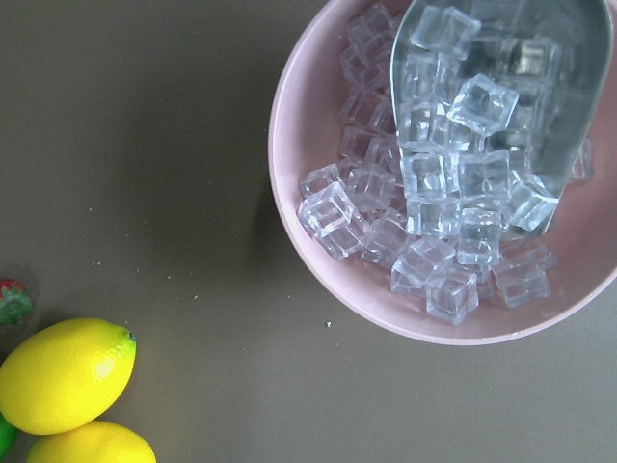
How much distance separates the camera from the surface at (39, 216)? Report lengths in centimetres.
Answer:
32.0
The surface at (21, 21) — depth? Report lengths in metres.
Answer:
0.310
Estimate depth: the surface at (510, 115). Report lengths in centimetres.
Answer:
22.9
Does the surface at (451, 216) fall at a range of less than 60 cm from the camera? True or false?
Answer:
true
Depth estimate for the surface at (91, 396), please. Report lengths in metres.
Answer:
0.277
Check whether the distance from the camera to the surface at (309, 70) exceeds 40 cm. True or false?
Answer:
false
